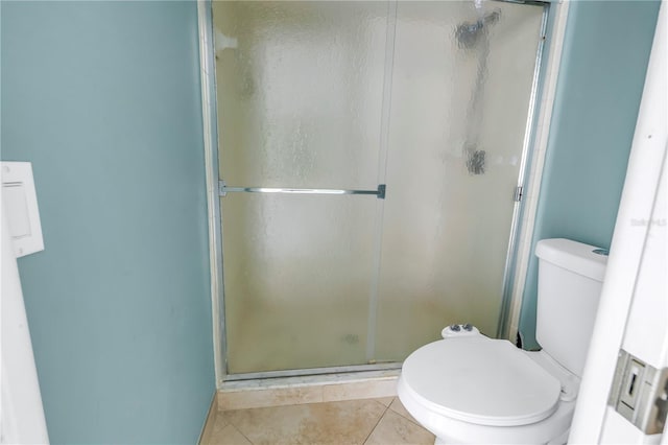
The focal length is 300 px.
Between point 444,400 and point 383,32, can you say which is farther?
point 383,32

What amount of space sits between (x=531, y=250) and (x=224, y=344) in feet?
5.25

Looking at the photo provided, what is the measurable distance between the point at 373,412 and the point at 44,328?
1414mm

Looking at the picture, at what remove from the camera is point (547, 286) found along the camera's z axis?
1146 mm

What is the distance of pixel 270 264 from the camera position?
4.81 ft

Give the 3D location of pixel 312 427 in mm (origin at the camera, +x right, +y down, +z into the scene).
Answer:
(-96, 923, 1363)

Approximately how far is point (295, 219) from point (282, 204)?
0.32ft

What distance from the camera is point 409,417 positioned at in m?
1.44

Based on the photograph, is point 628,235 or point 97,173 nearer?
point 628,235

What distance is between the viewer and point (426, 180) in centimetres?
147

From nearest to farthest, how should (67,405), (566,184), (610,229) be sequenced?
(67,405), (610,229), (566,184)

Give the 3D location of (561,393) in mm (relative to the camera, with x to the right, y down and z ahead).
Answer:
(722, 543, 964)

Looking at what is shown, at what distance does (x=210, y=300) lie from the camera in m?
1.37

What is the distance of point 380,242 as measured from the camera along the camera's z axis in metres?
1.50

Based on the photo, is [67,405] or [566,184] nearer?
[67,405]

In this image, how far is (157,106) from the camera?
78cm

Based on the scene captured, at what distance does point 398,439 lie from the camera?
4.32 ft

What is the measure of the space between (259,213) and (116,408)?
90 centimetres

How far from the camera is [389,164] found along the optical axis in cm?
142

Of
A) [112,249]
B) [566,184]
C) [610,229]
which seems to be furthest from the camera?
[566,184]

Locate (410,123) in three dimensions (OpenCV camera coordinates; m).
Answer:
(0.35, -0.46, 1.40)

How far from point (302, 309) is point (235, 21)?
4.33 feet

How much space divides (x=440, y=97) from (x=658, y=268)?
51.3 inches
